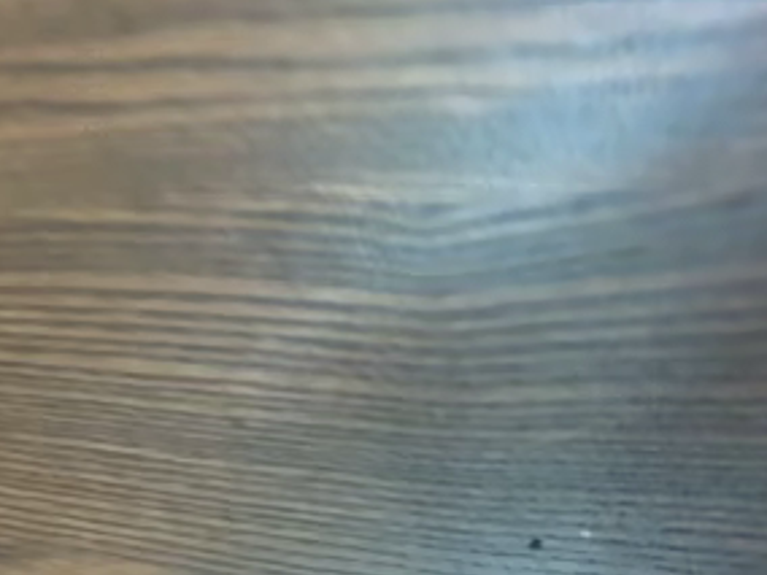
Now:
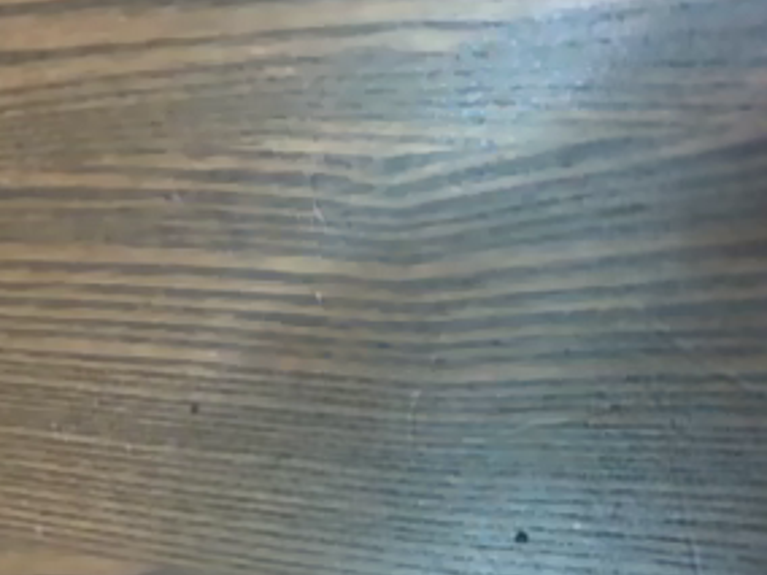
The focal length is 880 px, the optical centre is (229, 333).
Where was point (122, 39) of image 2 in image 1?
[191, 95]
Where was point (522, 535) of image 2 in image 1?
[536, 543]
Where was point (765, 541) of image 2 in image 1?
[752, 547]
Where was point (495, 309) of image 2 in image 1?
[515, 337]
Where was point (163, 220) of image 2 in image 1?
[219, 253]
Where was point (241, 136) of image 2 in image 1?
[294, 181]
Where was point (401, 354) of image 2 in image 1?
[430, 377]
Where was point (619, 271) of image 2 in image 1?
[624, 305]
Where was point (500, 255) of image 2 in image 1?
[520, 289]
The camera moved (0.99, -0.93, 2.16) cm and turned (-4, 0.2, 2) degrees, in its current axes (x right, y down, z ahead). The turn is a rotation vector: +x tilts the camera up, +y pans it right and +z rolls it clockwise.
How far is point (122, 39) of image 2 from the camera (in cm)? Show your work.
In image 1: (191, 95)
Lens distortion: small
Corrected for the turn = (191, 95) rotated by (4, -0.2, -2) degrees = (178, 29)
Shift in x = 178 - 122 = 56 px
Pixels from centre = 178 - 229 = -51 px
Depth = (focal length * move right - pixels from centre * move ahead) / shift = (880 * 0.99 - (-51) * 2.16) / 56 = (871.2 - (-110.16)) / 56 = 981.36 / 56 = 17.5 cm
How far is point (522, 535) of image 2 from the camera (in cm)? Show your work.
In image 1: (536, 543)
Lens distortion: small
Corrected for the turn = (536, 543) rotated by (4, -0.2, -2) degrees = (534, 468)
Shift in y = 468 - 535 = -67 px
Pixels from centre = 468 - 333 = 135 px
Depth = (focal length * move down - pixels from centre * move ahead) / shift = (880 * (-0.93) - 135 * 2.16) / (-67) = (-818.4 - 291.6) / (-67) = -1110 / (-67) = 16.6 cm
